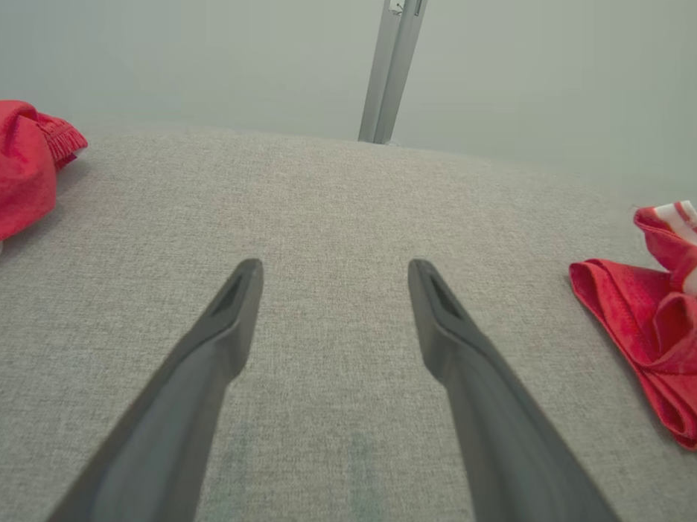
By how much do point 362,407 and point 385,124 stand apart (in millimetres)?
652

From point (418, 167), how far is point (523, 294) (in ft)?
0.581

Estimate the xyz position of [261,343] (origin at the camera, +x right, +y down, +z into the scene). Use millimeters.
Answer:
(-42, 40, 175)

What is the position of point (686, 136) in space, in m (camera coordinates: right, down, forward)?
(0.761, -0.281, 0.826)

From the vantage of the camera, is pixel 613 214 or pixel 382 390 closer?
pixel 382 390

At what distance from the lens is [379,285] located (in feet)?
0.714

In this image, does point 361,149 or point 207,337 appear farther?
point 361,149

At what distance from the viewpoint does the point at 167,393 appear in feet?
0.212

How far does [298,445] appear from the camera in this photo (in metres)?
0.148

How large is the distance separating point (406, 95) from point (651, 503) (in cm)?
67.7

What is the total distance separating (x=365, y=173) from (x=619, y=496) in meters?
0.267

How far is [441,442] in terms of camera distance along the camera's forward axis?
16.0 cm

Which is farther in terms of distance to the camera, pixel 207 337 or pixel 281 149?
pixel 281 149

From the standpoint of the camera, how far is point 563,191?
1.239 feet

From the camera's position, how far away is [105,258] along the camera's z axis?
0.196 metres

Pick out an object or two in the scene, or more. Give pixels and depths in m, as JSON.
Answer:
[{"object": "metal post", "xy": [395, 61], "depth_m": 0.644}]

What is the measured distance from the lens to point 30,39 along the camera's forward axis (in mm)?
518

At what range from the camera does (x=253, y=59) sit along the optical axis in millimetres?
595
